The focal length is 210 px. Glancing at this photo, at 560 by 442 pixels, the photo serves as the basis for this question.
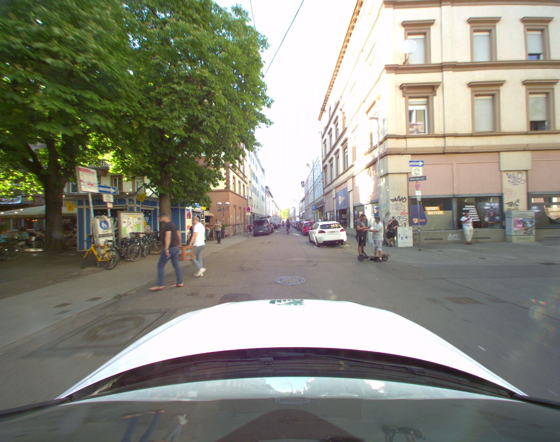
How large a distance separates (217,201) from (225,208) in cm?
116

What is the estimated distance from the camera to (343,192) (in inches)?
786

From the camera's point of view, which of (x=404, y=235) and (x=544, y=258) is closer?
(x=544, y=258)

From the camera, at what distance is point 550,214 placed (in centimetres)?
1134

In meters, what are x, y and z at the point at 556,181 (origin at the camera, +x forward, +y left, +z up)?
(11.29, -14.71, 2.03)

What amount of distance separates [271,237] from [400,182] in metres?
11.6

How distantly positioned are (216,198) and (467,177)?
2111cm

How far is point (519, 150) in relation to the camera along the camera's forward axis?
11287 millimetres

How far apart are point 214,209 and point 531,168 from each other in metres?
24.2

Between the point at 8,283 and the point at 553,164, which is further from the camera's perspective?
the point at 553,164

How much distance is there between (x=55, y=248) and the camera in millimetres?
11257

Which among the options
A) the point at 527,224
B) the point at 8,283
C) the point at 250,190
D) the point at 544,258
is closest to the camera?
the point at 8,283

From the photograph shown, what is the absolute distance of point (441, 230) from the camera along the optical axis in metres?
11.4

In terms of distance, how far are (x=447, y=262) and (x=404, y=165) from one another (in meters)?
6.03

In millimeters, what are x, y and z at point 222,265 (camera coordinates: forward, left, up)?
(7600, 2237, -1623)

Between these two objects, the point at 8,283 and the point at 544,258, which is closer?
the point at 8,283

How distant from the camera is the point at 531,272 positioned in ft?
18.9

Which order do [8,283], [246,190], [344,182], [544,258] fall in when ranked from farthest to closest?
[246,190] → [344,182] → [544,258] → [8,283]

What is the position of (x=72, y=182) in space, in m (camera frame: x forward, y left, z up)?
(12.80, 12.92, 2.22)

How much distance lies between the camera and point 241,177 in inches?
1149

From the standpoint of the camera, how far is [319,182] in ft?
110

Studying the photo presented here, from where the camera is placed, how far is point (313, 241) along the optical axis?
616 inches

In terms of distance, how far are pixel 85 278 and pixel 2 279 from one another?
2.73m
